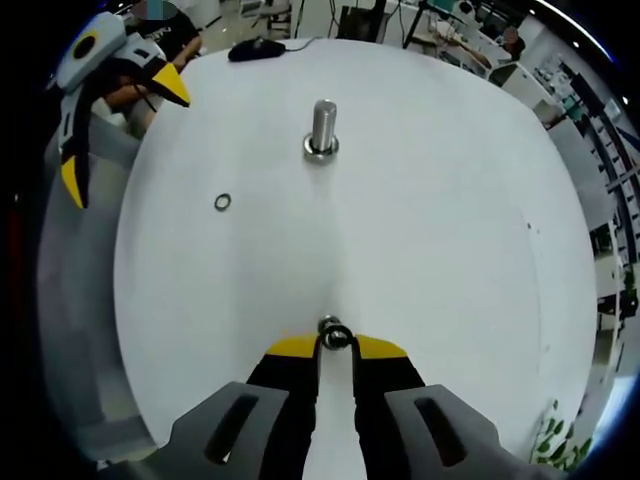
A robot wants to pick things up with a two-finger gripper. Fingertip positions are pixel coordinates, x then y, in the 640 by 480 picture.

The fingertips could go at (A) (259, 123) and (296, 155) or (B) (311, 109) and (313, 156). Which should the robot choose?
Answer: B

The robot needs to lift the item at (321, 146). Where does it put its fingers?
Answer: [[300, 132], [344, 132]]

